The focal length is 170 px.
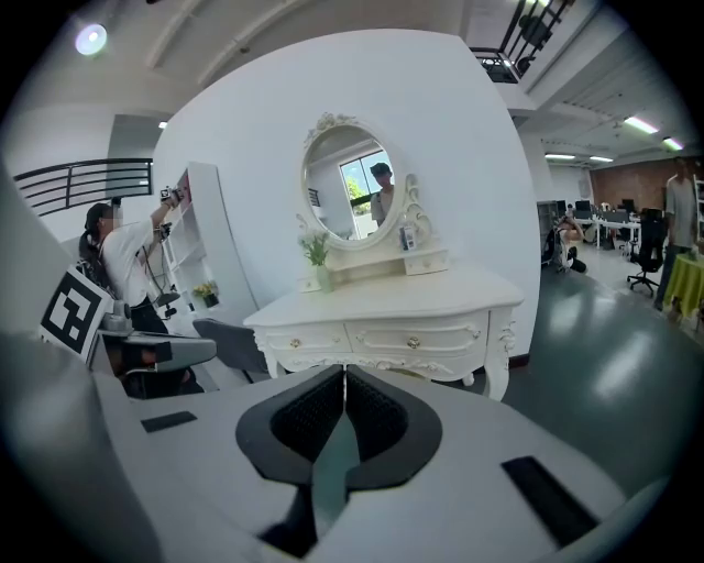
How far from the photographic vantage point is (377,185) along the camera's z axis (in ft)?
2.328

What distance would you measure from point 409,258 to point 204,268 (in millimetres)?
1825

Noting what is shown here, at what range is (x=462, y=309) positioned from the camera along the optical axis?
1.098 ft

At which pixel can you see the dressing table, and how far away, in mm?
(386,313), 417 mm

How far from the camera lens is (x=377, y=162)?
2.206 ft

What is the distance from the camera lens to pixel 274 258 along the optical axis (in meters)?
0.999

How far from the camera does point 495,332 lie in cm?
34.4

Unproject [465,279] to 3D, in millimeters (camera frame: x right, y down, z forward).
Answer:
(359, -8, 457)

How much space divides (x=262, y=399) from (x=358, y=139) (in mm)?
956

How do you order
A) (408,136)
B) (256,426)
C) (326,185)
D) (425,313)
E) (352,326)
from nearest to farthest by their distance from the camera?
(256,426)
(425,313)
(352,326)
(408,136)
(326,185)

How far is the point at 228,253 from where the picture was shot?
41.65 inches

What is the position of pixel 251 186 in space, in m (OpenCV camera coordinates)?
(-0.645, -0.627, 0.902)

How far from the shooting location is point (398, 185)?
0.649m

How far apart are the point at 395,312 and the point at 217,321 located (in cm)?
78.4

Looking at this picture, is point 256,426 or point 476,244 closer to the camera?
point 256,426

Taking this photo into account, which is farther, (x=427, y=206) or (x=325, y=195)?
(x=325, y=195)

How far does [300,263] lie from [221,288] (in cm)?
64.6

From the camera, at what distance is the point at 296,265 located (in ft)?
3.124
